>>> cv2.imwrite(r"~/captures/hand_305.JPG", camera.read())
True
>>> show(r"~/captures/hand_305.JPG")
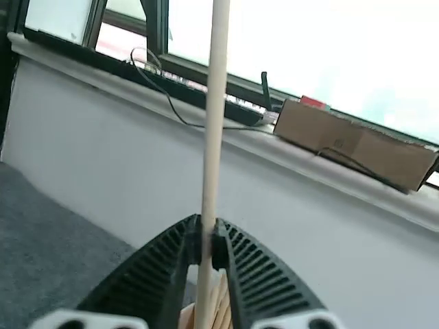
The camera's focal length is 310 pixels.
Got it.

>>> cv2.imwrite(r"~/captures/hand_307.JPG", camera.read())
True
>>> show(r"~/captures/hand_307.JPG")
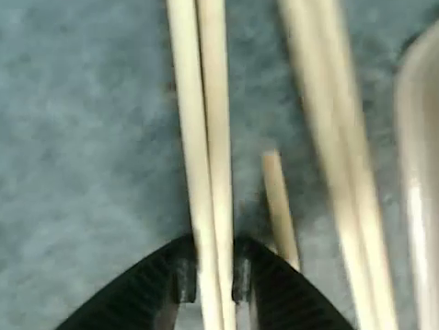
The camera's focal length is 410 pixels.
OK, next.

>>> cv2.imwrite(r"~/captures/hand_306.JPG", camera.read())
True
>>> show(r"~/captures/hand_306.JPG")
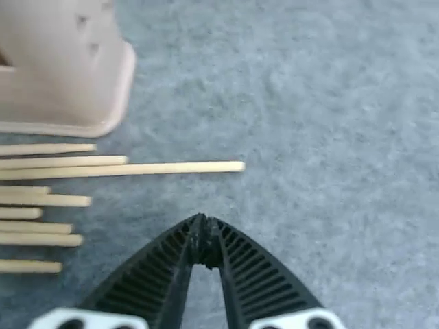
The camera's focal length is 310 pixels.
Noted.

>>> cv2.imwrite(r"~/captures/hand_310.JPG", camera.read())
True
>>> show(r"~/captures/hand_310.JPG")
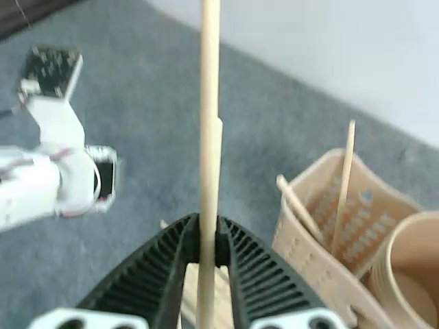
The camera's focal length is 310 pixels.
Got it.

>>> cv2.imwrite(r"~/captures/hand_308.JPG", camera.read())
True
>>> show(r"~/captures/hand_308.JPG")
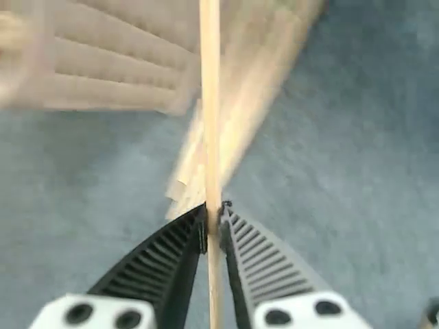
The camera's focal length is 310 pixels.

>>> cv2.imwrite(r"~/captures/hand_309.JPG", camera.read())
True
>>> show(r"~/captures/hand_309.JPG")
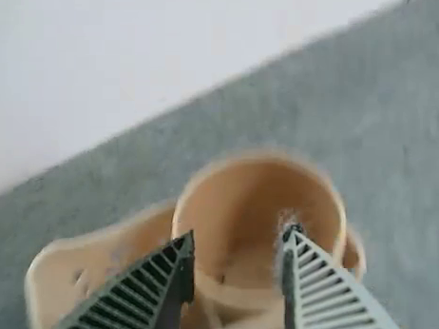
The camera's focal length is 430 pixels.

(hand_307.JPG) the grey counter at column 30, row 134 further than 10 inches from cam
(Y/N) N
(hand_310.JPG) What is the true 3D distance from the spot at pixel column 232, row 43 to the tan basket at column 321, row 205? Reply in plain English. approx 14.4 inches
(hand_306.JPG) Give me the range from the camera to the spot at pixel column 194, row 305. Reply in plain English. It's 5.8 inches away.
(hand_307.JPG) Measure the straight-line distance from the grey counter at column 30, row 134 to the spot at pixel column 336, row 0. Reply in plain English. Approximately 3.2 inches.
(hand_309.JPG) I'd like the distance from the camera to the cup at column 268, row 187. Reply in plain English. Somewhere near 8.7 inches.
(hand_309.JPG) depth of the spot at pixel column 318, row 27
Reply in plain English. Roughly 22.1 inches.
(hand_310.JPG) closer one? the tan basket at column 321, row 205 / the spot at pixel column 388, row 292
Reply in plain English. I'd say the spot at pixel column 388, row 292.
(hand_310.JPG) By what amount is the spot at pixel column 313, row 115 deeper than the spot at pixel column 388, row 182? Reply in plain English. 2.4 inches farther.
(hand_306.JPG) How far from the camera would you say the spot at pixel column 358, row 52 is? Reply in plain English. Roughly 8.4 inches from the viewpoint.
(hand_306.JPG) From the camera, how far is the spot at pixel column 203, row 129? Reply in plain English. I'd say 7.2 inches.
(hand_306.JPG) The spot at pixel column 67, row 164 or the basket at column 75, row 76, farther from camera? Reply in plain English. That would be the spot at pixel column 67, row 164.
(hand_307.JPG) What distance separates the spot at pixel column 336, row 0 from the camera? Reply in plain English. Close to 3.7 inches.
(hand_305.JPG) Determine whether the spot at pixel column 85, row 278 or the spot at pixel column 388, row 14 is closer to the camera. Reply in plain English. The spot at pixel column 85, row 278 is in front.
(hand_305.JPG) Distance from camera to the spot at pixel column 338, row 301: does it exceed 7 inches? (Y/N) Y
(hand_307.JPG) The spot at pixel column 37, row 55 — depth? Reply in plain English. Its depth is about 3.9 inches.
